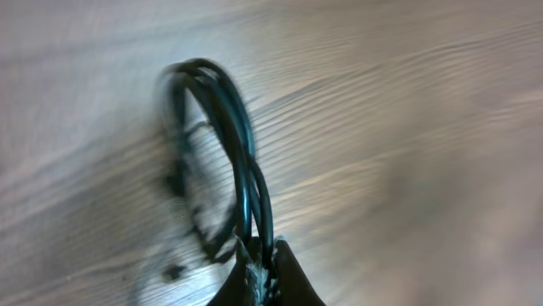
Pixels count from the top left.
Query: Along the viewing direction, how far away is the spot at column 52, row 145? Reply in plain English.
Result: Depth: 10in.
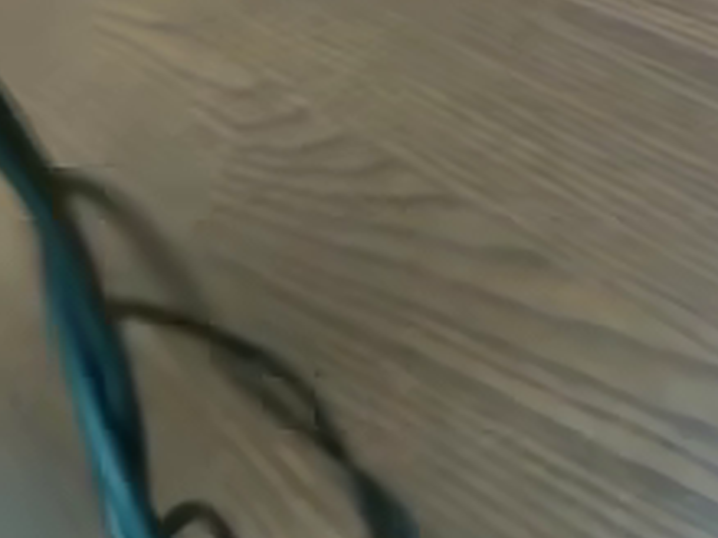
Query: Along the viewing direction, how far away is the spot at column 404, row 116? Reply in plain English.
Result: Depth: 19in.
